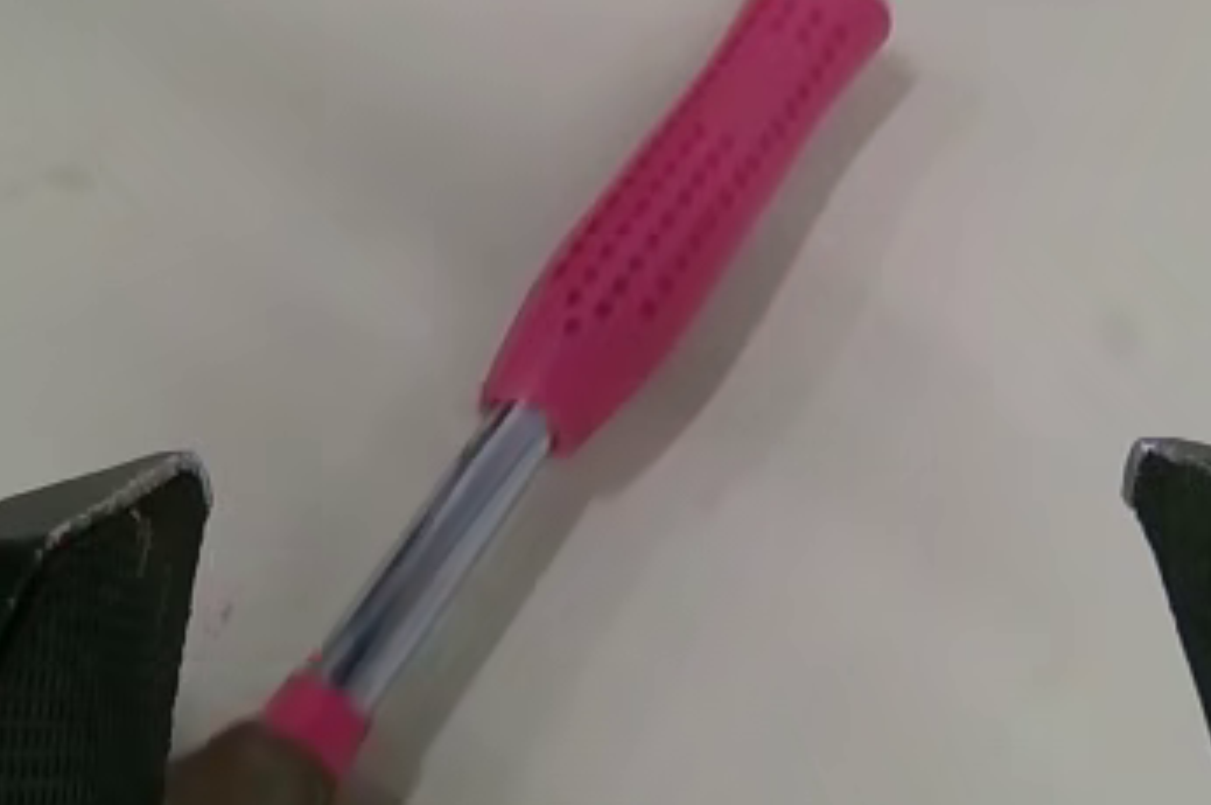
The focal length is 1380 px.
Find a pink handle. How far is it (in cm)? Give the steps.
Pixel: (659, 239)
Edge pixels: (631, 162), (743, 239)
Apparent size = √((743 − 631)² + (239 − 162)²) = 136 px
True size ≈ 2.0 cm
Distance = focal length × true size ÷ apparent size = 1380 × 2.0 ÷ 136 = 20.3 cm
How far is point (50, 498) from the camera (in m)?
0.087
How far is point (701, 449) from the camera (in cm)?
18.8
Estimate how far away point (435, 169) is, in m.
0.208
